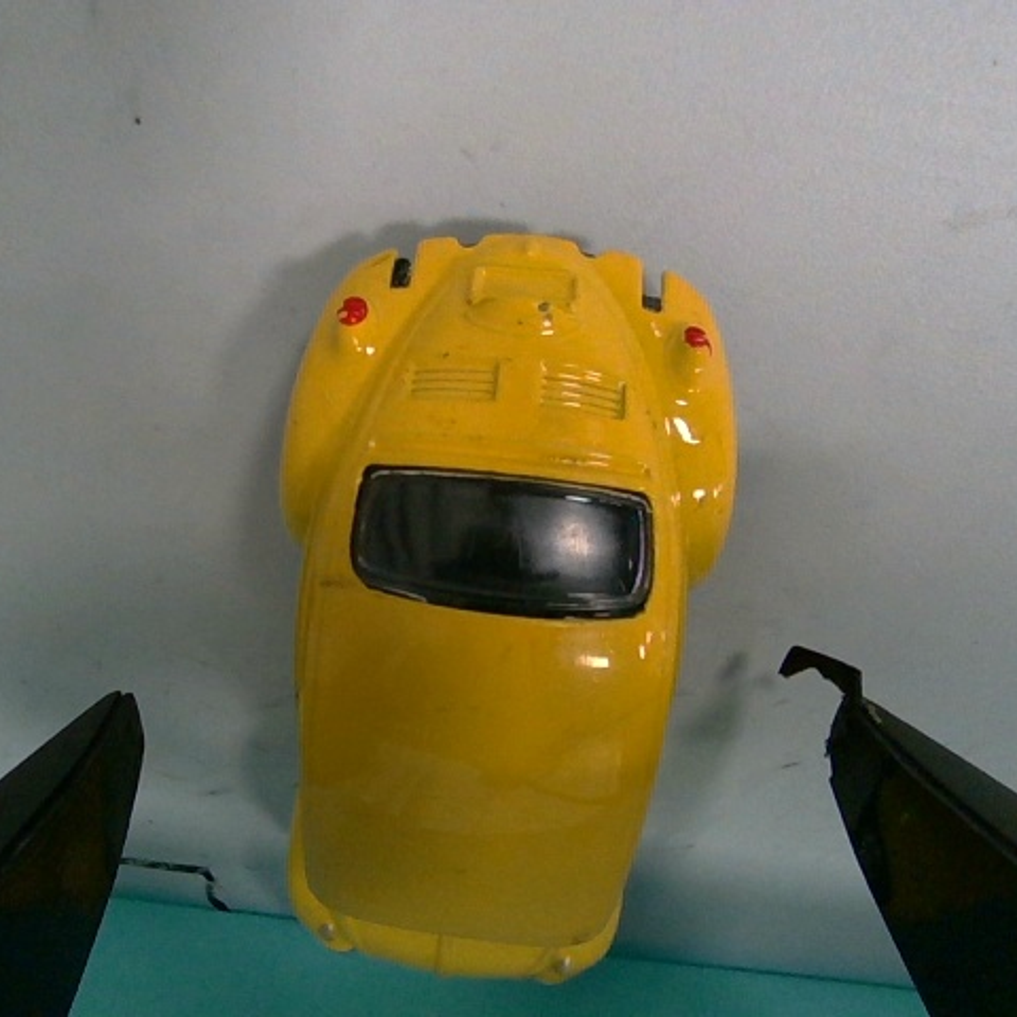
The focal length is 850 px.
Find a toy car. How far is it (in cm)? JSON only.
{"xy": [511, 435], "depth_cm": 7.4}
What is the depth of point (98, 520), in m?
0.115
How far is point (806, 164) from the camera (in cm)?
8.3
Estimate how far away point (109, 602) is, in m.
0.122
